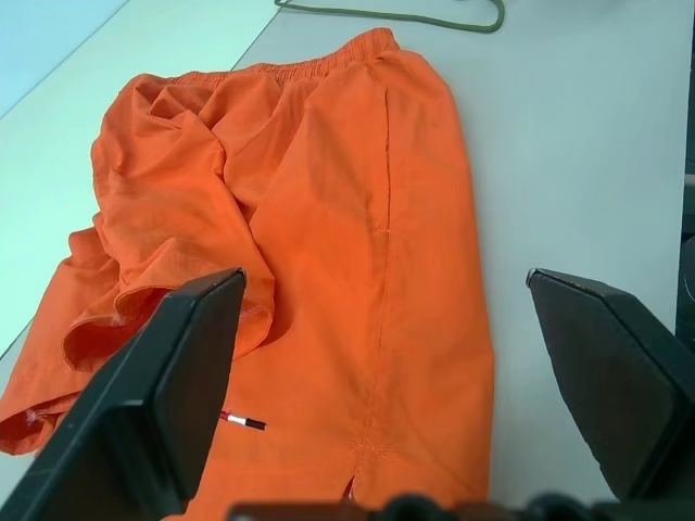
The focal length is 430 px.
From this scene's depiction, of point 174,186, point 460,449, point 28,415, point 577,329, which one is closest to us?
point 577,329

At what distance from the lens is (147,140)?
0.351m

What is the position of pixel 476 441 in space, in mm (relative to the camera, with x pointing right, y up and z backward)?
(51, -70, -165)

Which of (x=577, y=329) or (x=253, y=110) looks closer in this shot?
(x=577, y=329)

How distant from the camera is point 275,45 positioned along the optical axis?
0.422 m

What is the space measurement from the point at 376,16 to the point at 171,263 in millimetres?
305

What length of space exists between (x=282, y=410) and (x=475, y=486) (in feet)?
0.292

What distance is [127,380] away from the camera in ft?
0.206

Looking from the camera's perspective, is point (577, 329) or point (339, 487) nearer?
point (577, 329)

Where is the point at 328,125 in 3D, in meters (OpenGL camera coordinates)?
(-0.011, 0.091, -0.285)

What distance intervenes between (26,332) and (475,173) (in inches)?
13.04

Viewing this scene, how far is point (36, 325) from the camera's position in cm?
27.2

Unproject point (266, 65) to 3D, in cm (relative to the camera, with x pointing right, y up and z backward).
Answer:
(-6.5, 16.3, -35.5)

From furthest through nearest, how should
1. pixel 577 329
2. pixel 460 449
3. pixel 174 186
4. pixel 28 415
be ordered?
pixel 174 186 → pixel 28 415 → pixel 460 449 → pixel 577 329

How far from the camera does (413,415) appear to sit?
17.5cm

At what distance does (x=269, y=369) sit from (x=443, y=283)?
0.315 ft

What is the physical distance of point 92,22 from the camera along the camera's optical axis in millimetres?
644

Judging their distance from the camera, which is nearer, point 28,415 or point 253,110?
point 28,415

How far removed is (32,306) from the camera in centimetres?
32.9

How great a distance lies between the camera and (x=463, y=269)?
202 millimetres

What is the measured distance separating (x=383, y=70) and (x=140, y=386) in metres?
0.299

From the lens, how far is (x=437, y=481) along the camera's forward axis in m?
0.158

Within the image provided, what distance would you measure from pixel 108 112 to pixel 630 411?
16.09 inches
